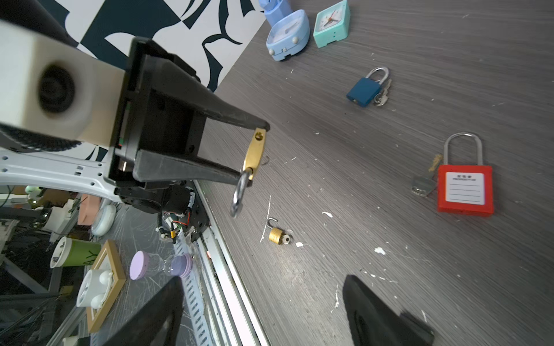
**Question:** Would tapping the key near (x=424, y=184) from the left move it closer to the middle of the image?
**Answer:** No

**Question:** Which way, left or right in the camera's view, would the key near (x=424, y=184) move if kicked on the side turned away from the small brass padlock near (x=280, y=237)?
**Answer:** Left

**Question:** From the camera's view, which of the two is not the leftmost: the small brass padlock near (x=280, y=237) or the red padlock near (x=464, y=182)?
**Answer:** The red padlock

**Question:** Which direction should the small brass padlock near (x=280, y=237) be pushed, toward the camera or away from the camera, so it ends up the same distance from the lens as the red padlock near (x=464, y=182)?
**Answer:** Toward the camera

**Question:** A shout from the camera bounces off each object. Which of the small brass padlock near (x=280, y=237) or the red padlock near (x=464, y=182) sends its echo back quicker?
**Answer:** The red padlock

